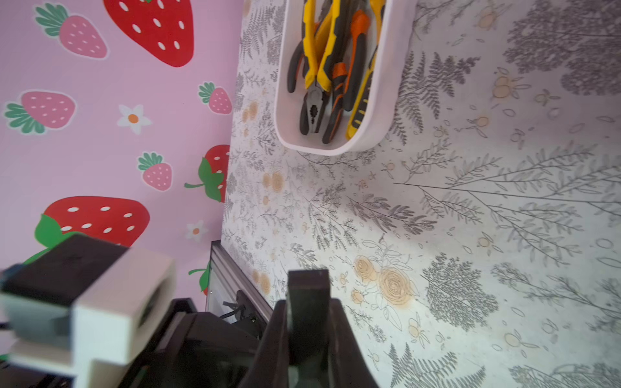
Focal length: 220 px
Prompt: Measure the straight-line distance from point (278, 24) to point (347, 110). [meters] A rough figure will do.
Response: around 0.27 m

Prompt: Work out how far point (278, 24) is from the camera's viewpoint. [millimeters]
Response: around 428 mm

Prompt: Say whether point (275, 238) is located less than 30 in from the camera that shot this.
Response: yes

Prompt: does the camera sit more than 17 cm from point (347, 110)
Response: yes

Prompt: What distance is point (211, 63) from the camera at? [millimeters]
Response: around 579 mm

